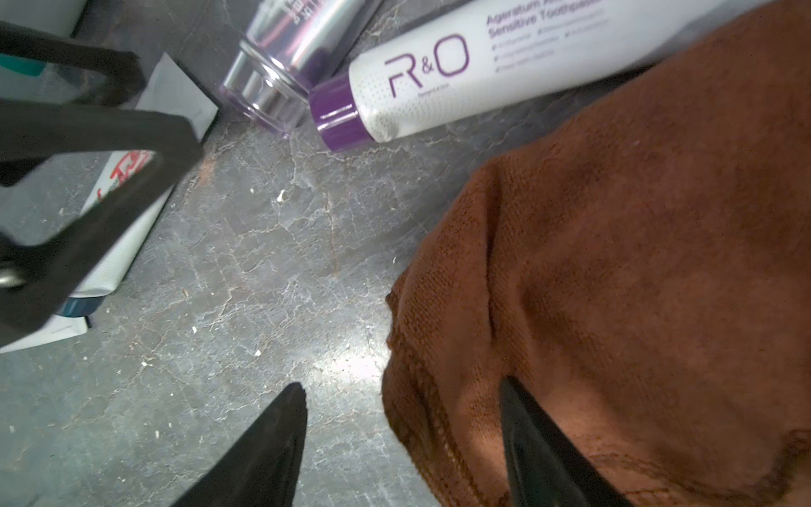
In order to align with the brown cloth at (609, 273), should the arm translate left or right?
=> right
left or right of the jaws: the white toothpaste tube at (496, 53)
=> right
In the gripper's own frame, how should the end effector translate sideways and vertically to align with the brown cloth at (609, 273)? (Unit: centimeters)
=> right: 7.2 cm, then up: 3.7 cm
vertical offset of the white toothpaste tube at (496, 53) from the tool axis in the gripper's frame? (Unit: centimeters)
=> up: 10.0 cm
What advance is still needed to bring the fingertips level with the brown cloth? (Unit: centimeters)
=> about 2.2 cm
